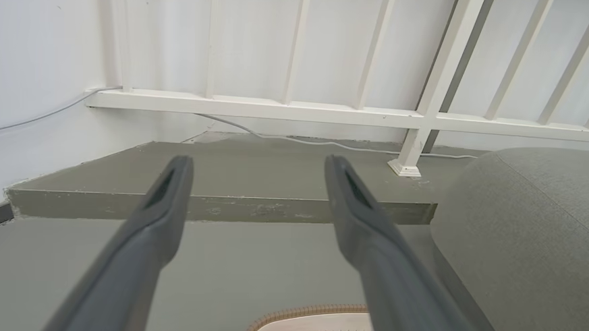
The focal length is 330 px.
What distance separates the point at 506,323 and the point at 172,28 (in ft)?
2.96

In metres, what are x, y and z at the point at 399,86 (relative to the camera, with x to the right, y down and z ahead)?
(0.344, -0.263, 1.137)

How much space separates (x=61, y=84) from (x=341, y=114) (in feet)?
2.14

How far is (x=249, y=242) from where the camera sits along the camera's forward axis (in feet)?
2.49

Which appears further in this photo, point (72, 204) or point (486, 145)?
point (486, 145)

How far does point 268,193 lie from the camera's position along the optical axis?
31.83 inches

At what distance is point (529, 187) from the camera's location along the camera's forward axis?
56.4cm

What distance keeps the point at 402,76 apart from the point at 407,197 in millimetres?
434

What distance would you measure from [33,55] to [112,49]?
0.16 metres

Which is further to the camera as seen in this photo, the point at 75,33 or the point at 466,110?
the point at 466,110

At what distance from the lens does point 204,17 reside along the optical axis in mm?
868

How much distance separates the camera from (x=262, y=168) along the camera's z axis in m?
0.89

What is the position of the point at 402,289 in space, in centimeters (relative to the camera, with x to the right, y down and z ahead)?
(2.0, 2.4, 6.8)

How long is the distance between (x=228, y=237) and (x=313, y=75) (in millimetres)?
574

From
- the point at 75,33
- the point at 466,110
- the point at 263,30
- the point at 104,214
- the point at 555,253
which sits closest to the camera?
the point at 555,253

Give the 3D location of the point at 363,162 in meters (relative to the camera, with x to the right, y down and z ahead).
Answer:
(0.202, -0.012, 1.028)

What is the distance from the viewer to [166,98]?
28.90 inches

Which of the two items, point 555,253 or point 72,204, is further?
point 72,204

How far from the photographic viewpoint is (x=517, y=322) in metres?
0.53

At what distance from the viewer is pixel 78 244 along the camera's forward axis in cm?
64.8

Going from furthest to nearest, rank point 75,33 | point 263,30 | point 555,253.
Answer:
point 263,30, point 75,33, point 555,253

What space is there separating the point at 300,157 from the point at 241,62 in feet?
1.12

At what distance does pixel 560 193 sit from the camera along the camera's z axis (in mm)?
535
